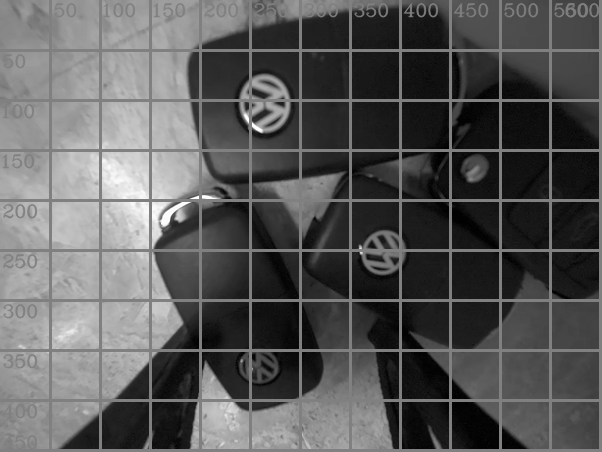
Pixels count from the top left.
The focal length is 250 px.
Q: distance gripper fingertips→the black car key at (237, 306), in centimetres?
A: 3.6 cm
